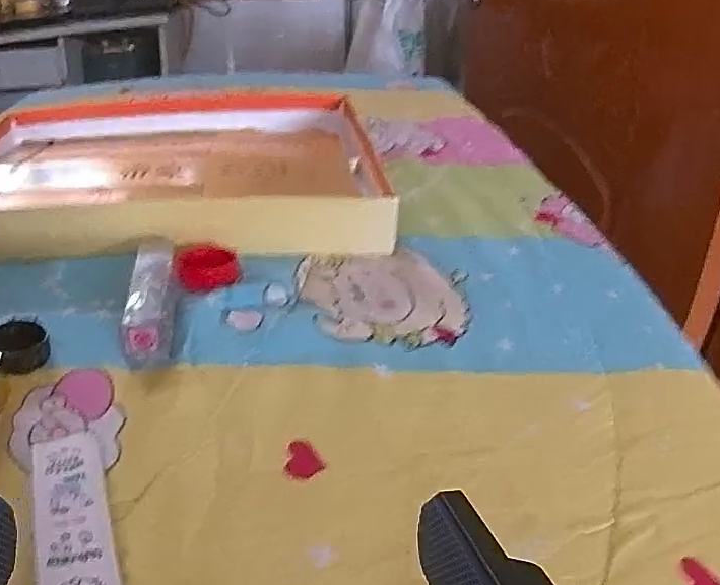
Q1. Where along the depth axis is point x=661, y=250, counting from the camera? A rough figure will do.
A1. 70 cm

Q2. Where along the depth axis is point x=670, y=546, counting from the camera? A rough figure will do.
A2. 19 cm

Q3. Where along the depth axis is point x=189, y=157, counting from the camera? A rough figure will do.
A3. 45 cm

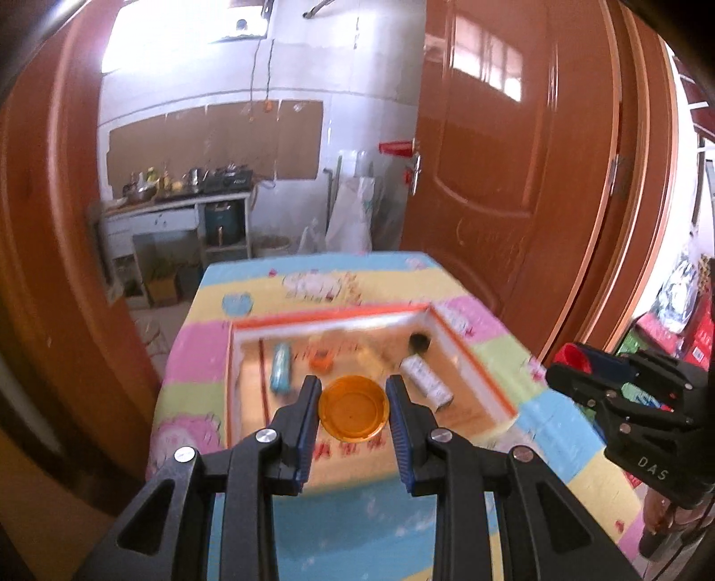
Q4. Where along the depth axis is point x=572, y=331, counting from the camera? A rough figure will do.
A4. 54 cm

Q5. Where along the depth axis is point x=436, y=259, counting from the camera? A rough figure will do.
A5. 102 cm

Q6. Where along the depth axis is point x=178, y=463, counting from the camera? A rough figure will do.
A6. 6 cm

